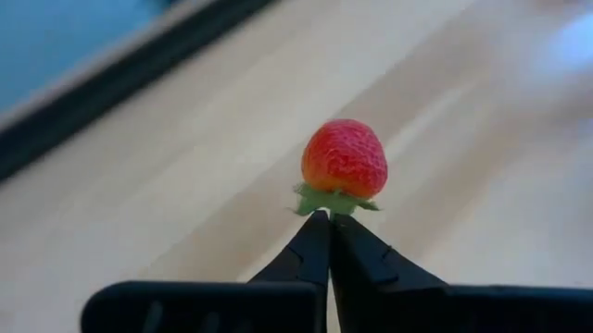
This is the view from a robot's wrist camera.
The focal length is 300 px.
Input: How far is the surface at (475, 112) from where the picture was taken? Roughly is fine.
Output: 277 millimeters
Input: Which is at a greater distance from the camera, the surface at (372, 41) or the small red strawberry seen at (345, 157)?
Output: The surface at (372, 41)
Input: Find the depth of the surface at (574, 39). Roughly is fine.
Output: 311 millimeters
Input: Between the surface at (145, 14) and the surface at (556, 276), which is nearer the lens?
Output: The surface at (145, 14)
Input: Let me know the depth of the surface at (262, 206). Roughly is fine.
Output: 227 millimeters
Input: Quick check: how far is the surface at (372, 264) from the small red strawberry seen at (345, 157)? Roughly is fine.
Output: 48 millimeters
